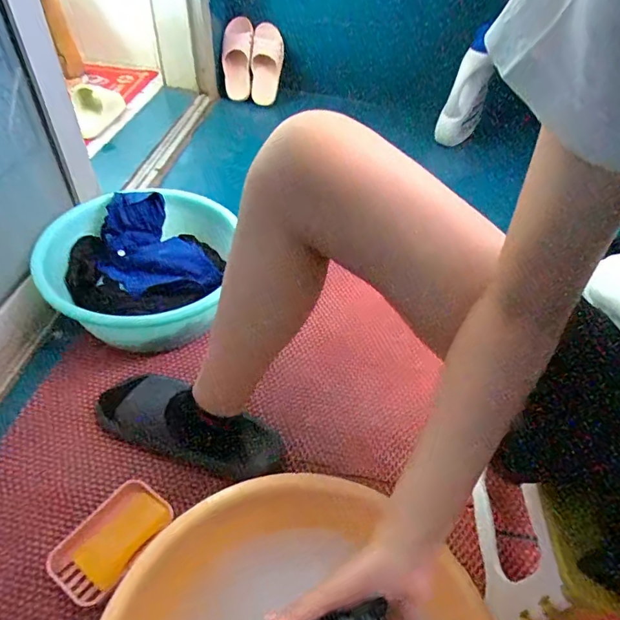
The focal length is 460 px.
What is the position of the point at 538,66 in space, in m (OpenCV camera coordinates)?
(0.126, -0.134, 0.253)

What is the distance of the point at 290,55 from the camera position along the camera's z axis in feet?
4.153

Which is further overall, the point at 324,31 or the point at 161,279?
the point at 324,31

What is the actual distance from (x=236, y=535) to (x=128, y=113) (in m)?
1.095

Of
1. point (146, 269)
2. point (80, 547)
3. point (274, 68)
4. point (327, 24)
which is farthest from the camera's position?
point (274, 68)

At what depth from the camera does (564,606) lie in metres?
0.425

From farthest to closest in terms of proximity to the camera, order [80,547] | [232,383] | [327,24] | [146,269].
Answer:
[327,24]
[146,269]
[232,383]
[80,547]

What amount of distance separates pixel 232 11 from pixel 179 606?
1240 millimetres

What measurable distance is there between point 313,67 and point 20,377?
3.577 feet

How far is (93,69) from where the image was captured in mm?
1306

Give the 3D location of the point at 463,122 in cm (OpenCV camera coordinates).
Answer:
(40.1, -49.1, 120.4)

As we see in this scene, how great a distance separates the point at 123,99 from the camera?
1210 mm

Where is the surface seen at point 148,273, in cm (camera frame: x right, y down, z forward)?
(-26.9, -6.1, 76.4)

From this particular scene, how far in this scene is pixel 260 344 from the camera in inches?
25.96

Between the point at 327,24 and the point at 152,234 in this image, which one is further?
the point at 327,24

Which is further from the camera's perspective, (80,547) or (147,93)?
(147,93)

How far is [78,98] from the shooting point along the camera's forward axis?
1.106 m

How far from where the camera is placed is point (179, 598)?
463 millimetres

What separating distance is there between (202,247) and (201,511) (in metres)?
0.471

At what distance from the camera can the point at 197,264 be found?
2.608 feet

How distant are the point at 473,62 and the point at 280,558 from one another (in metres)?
1.162

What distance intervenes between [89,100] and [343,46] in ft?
2.217

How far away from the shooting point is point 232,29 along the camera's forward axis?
1.187 m
